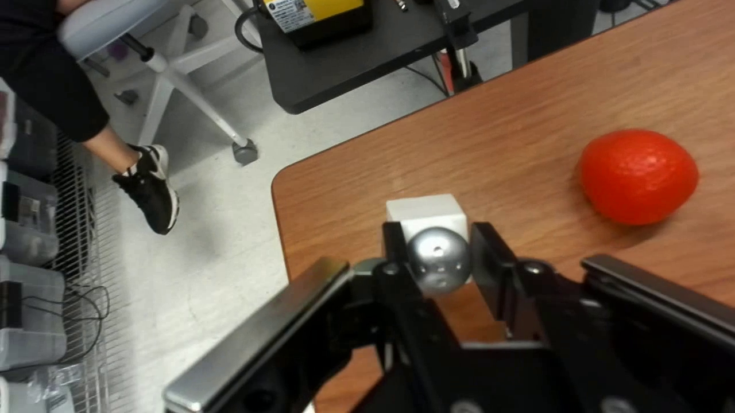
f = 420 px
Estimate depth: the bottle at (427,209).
approximately 7.2 inches
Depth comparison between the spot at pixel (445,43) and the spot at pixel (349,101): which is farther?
the spot at pixel (349,101)
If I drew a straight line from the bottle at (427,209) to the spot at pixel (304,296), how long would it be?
approximately 3.3 inches
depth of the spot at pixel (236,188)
approximately 47.0 inches
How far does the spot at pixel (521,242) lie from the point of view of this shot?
approximately 8.7 inches
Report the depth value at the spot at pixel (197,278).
approximately 45.2 inches
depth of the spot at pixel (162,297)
approximately 45.8 inches
